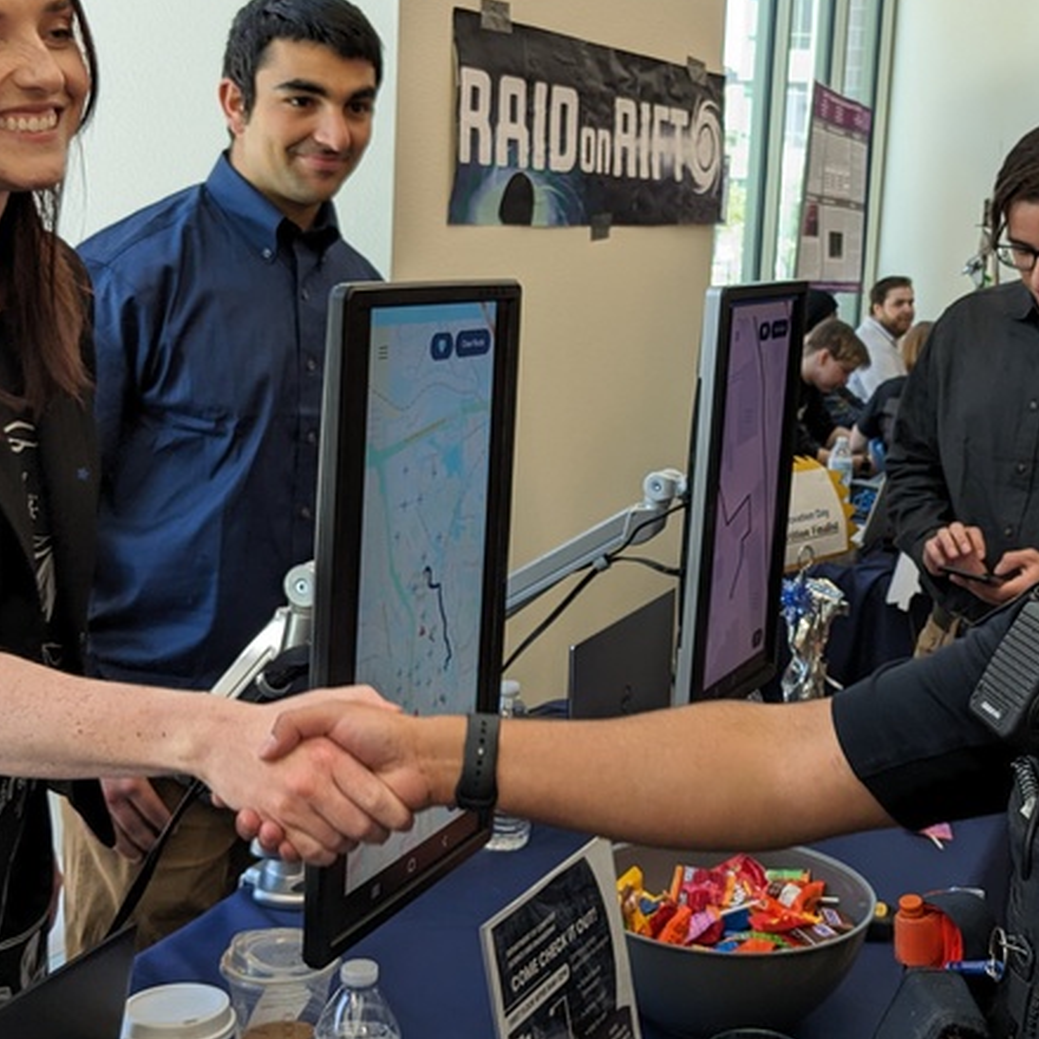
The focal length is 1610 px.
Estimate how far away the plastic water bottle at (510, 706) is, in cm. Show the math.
Endpoints: (516, 681), (499, 853)
Actual size ≈ 19.6 cm
Size in the image = sqrt((516 - 499)^2 + (853 - 681)^2) = 173 px
Depth = focal length * actual size / size in the image = 1610 * 19.6 / 173 = 182.4 cm
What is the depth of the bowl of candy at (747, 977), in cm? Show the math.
Endpoints: (625, 923), (872, 923)
Actual size ≈ 22.7 cm
Size in the image = 872 - 625 = 247 px
Depth = focal length * actual size / size in the image = 1610 * 22.7 / 247 = 148.0 cm
